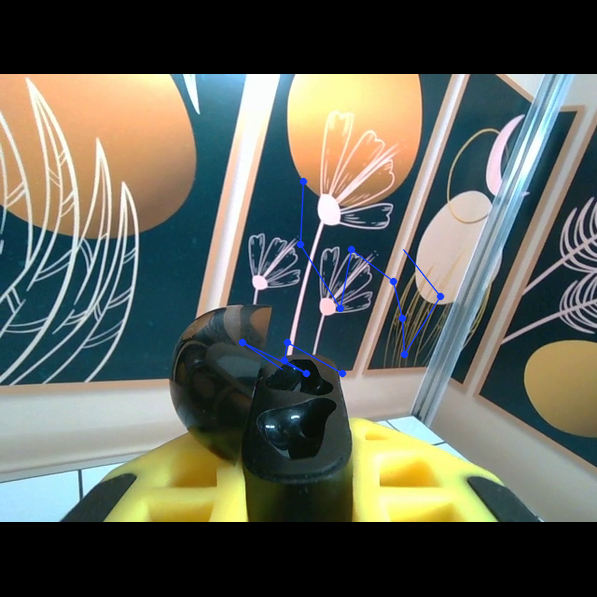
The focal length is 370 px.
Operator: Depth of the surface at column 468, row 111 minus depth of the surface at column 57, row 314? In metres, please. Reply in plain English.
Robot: That's about 0.225 meters.
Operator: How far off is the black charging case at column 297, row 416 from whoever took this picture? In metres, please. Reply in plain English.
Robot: Approximately 0.077 meters.
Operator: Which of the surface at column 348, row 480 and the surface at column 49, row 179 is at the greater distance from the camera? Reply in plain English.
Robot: The more distant is the surface at column 49, row 179.
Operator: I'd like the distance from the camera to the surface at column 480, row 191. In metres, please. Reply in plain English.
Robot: Looks like 0.767 meters.
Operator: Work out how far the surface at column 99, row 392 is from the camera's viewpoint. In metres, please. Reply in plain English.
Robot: Roughly 0.505 meters.
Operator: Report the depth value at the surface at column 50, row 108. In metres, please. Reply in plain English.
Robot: Somewhere near 0.373 meters.
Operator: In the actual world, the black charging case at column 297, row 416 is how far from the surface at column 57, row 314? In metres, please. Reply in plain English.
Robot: The distance is about 0.468 meters.
